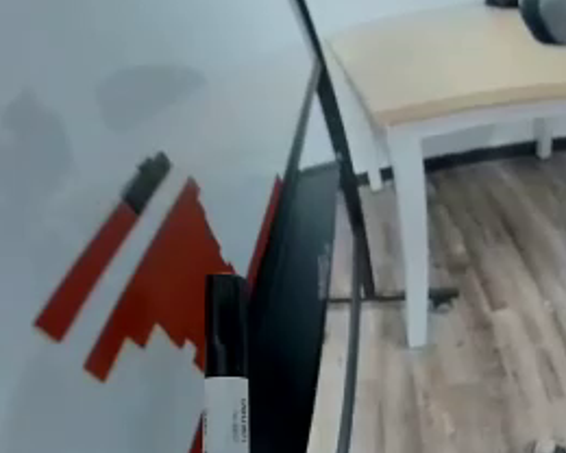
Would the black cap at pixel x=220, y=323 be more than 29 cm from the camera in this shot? no
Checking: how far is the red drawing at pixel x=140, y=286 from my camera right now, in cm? 11.6
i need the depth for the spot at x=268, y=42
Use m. 0.361
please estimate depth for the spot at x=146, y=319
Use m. 0.116
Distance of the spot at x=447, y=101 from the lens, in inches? 21.7
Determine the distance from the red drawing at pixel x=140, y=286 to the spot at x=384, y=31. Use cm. 119.6
